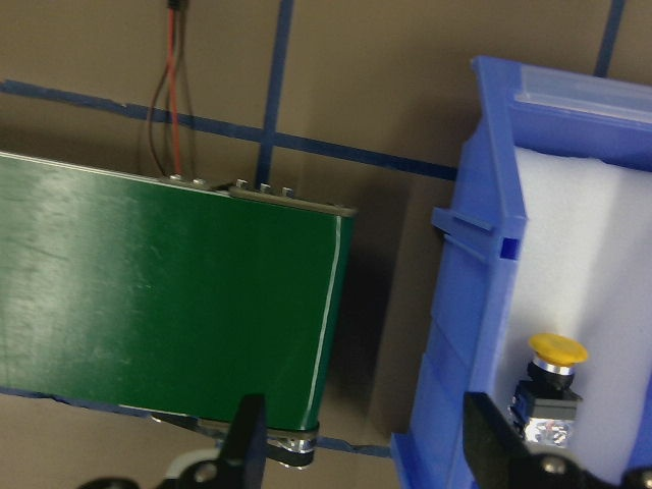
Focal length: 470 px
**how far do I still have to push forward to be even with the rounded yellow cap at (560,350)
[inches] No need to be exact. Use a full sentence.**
The forward distance from the fingertips along the gripper's pointing direction to the rounded yellow cap at (560,350) is 7 inches.

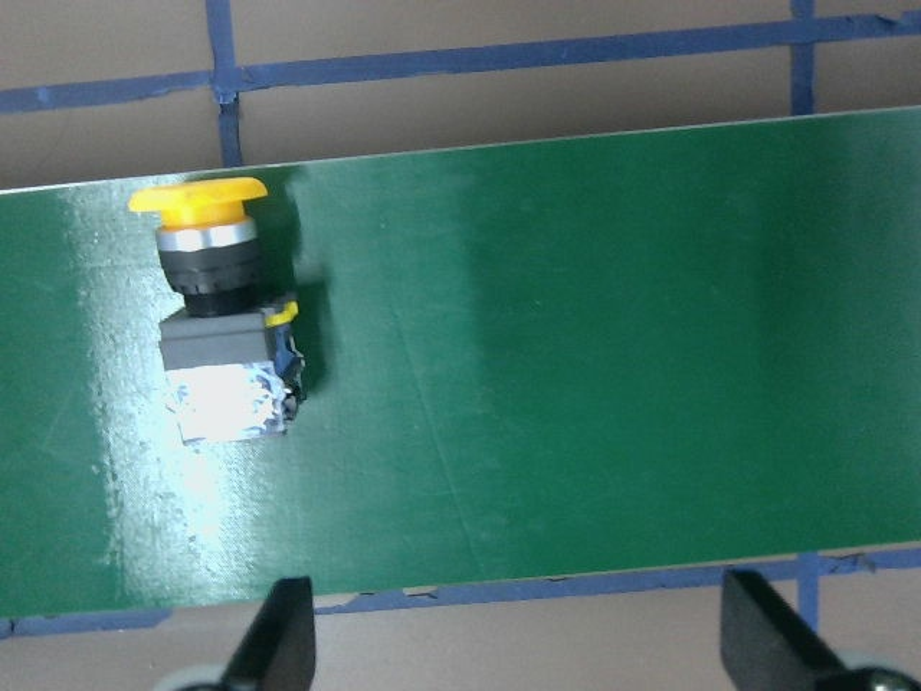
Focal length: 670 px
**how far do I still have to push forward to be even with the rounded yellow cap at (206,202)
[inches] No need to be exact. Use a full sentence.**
The forward distance from the fingertips along the gripper's pointing direction to the rounded yellow cap at (206,202) is 2 inches.

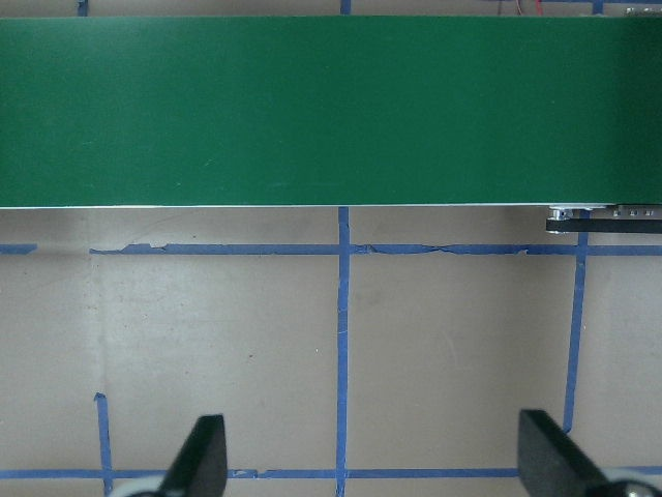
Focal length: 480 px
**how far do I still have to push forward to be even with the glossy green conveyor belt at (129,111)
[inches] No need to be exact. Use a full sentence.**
The forward distance from the fingertips along the gripper's pointing direction to the glossy green conveyor belt at (129,111) is 9 inches.

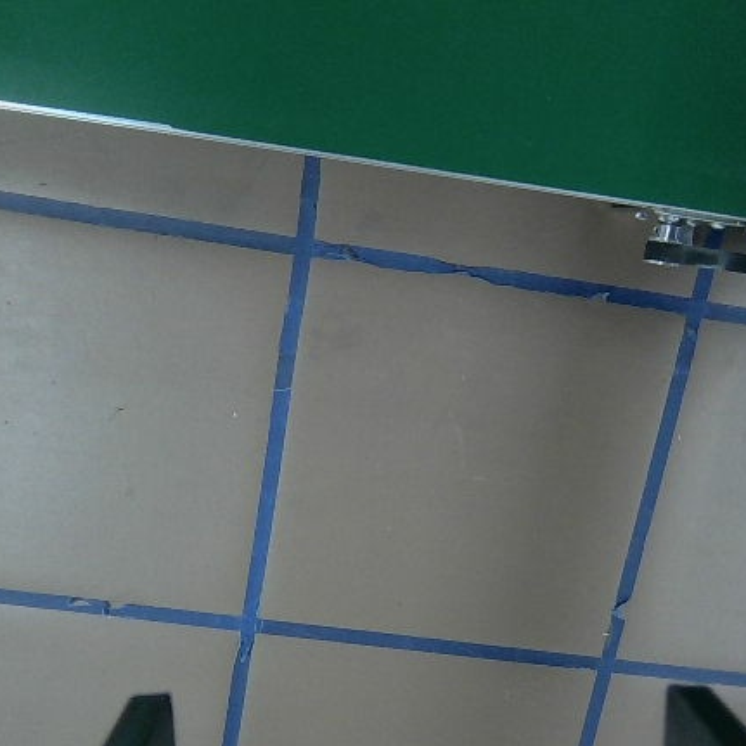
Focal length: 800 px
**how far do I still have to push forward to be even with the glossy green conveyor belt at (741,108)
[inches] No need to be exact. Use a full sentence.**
The forward distance from the fingertips along the gripper's pointing direction to the glossy green conveyor belt at (741,108) is 10 inches.

